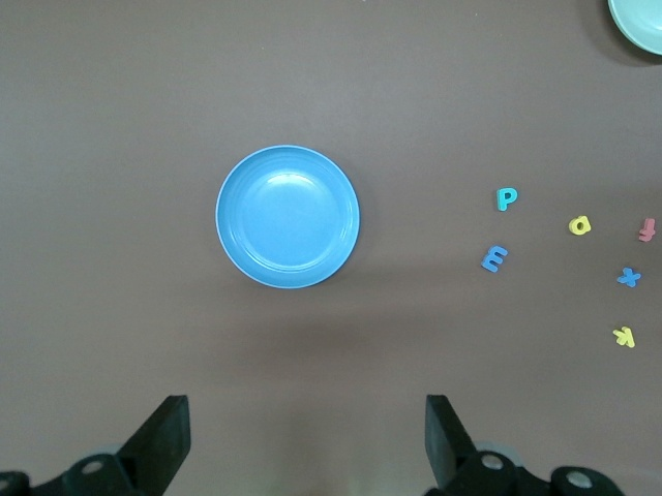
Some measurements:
In the eye-in-hand camera, how far vertically is the blue plate located at (x=286, y=206) from the gripper's approach line? In mm, please. Digits only. Positive means down. -> -92
I want to know how far the blue plate located at (x=286, y=206) is from the camera. In mm, please. Digits only. -> 568
How much lateral travel brings the tool tip in line with the blue plate located at (x=286, y=206)? In mm, please. Digits only. Use signs: + is right. -> -59
